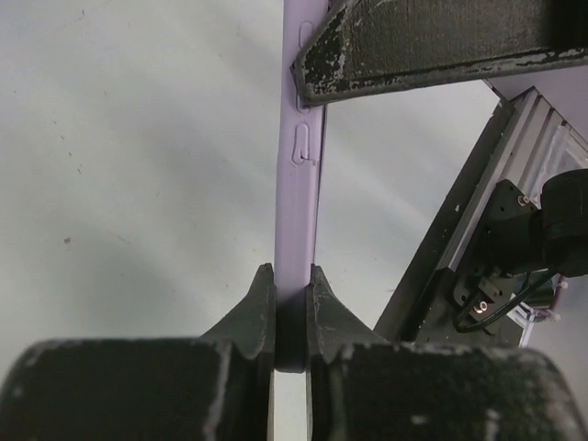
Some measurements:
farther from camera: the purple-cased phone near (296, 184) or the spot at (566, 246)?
the spot at (566, 246)
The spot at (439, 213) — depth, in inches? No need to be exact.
16 in
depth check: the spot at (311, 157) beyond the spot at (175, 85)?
no
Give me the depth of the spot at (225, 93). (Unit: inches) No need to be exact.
14 in
